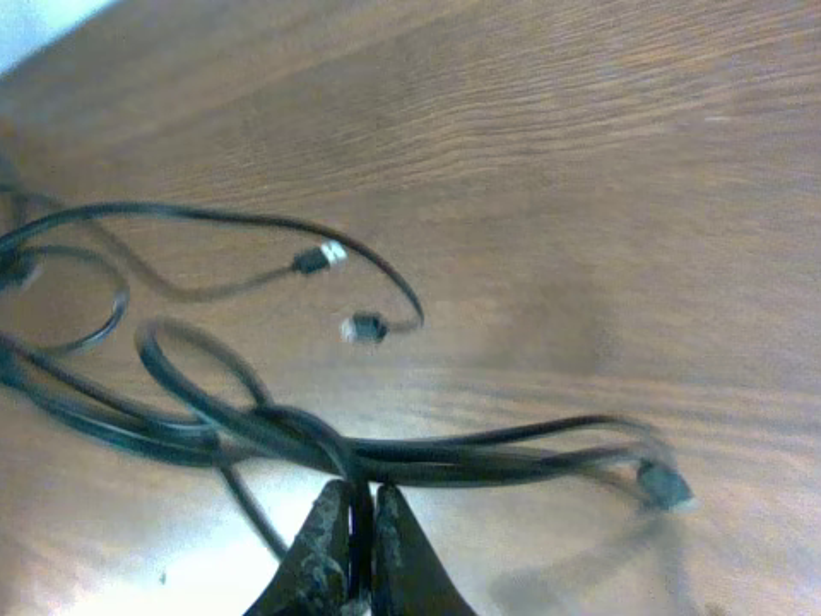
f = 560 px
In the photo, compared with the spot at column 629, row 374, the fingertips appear lower.
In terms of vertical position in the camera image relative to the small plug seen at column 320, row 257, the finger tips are further down.
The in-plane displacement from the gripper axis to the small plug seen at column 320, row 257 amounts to 4.1 cm to the left and 7.1 cm down.
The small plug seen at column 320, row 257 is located 34.1 cm from the end effector's fingertips.
